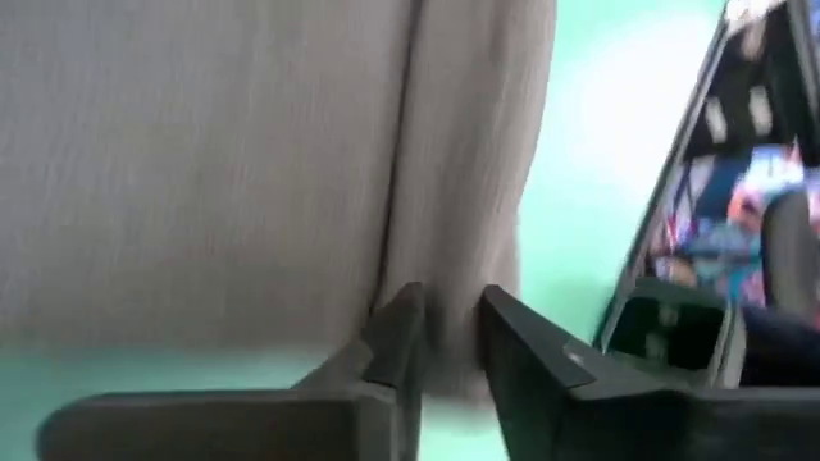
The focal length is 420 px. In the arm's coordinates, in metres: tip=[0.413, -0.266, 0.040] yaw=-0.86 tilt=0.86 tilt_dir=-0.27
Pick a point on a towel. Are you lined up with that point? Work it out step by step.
Towel: at (442, 327)
Going straight down, the gripper lands at: (380, 302)
Error right in the image ≈ -0.011 m, after correcting for the viewing angle (in raw pixels, the point is right of the landing spot)
Error up in the image ≈ -0.004 m
Image right, in the arm's axes = (cos(yaw), sin(yaw)) = (cos(-0.86), sin(-0.86)) = (0.652, -0.758)
Image up, in the arm's axes = (-sin(yaw), cos(yaw)) = (0.758, 0.652)
Move = error right × image right + error up × image up = -0.011 × (0.652, -0.758) + (-0.004) × (0.758, 0.652) = (-0.010, 0.006) m
Target = tip + move = (0.413, -0.266) + (-0.010, 0.006) = (0.403, -0.260) m
Length of the move = √((-0.010)² + 0.006²) = 0.012 m
Lined up (within 0.02 m)? 0.012 < 0.02, so yes
